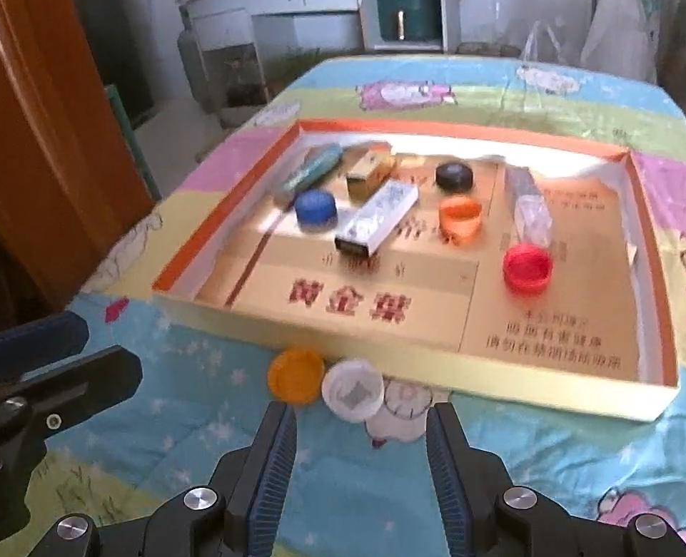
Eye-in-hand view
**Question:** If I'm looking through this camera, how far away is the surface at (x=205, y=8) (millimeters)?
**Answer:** Roughly 1662 millimeters.

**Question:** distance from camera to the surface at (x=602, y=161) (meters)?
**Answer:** Roughly 0.307 meters.

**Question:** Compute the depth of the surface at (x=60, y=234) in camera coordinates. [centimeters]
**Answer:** Roughly 30.8 centimeters.

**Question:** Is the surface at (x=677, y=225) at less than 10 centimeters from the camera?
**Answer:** No.

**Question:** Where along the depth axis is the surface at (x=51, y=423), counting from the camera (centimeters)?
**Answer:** Roughly 10.3 centimeters.

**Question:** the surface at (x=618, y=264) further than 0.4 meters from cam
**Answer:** No.

